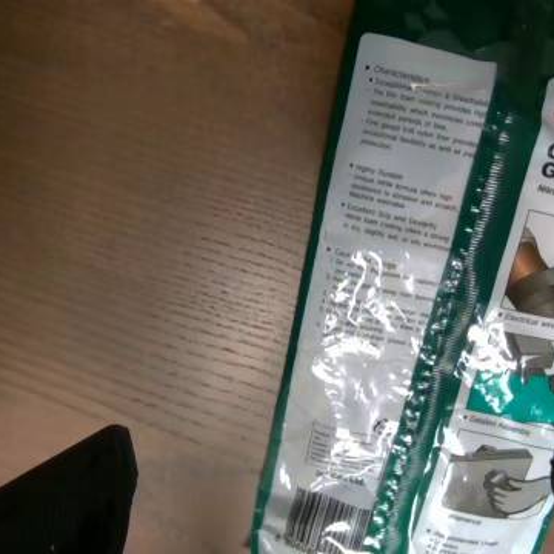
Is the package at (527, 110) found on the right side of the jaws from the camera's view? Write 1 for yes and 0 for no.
1

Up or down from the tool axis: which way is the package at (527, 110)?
It's up in the gripper's frame.

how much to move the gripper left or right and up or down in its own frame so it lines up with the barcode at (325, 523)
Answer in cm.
Shift 0.6 centimeters to the left and 13.0 centimeters down.

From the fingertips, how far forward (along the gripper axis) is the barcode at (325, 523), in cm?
8.5 centimeters more.

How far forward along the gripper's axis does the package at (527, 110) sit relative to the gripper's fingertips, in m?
Close to 0.115 meters.

